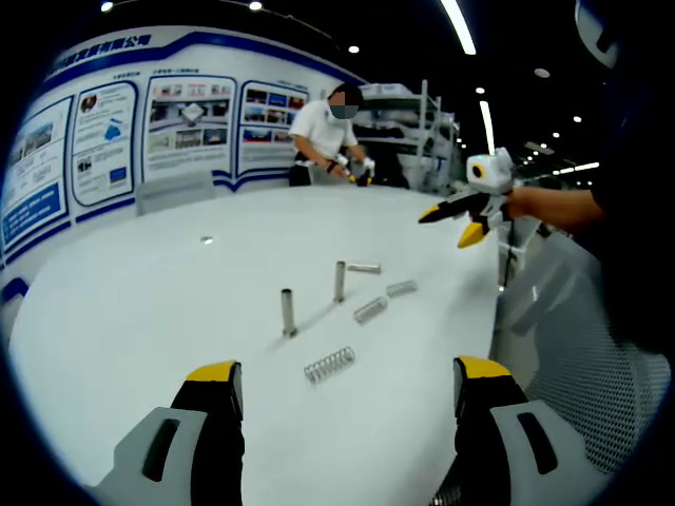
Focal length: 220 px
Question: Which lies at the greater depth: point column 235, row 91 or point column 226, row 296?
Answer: Point column 235, row 91

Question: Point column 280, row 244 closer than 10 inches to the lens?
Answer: No

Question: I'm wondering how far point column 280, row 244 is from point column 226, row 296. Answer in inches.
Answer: 8.4 inches

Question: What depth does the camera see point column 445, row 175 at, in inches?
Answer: 105.9 inches

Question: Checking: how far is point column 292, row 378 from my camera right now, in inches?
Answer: 7.3 inches

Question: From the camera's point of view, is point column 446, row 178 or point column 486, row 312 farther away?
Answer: Point column 446, row 178

